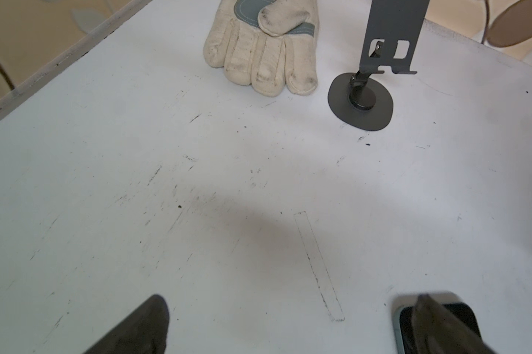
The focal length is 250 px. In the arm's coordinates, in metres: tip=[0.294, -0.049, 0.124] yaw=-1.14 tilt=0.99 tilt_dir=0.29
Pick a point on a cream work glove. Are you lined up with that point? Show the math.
Cream work glove: at (261, 37)
Going straight down, the gripper lands at: (261, 311)
Gap right in the picture: about -0.017 m
Gap up in the picture: about 0.277 m
Picture right, in the arm's axes = (cos(yaw), sin(yaw)) = (cos(-1.14), sin(-1.14)) = (0.418, -0.909)
Picture up, in the arm's axes = (-sin(yaw), cos(yaw)) = (0.909, 0.418)
Move = gap right * picture right + gap up * picture up = -0.017 * (0.418, -0.909) + 0.277 * (0.909, 0.418) = (0.245, 0.131) m
Target = tip + move = (0.294, -0.049) + (0.245, 0.131) = (0.539, 0.082) m
Length of the move = sqrt(0.245^2 + 0.131^2) = 0.278 m
Lined up (within 0.02 m)? 0.278 >= 0.02, so no
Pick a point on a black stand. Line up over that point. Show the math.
Black stand: at (360, 100)
Going straight down, the gripper lands at: (261, 311)
Gap right in the picture: about 0.105 m
Gap up in the picture: about 0.208 m
Picture right, in the arm's axes = (cos(yaw), sin(yaw)) = (cos(-1.14), sin(-1.14)) = (0.418, -0.909)
Picture up, in the arm's axes = (-sin(yaw), cos(yaw)) = (0.909, 0.418)
Move = gap right * picture right + gap up * picture up = 0.105 * (0.418, -0.909) + 0.208 * (0.909, 0.418) = (0.233, -0.009) m
Target = tip + move = (0.294, -0.049) + (0.233, -0.009) = (0.527, -0.058) m
Length of the move = sqrt(0.233^2 + (-0.009)^2) = 0.233 m
Lined up before moving (within 0.02 m)? 0.233 >= 0.02, so no
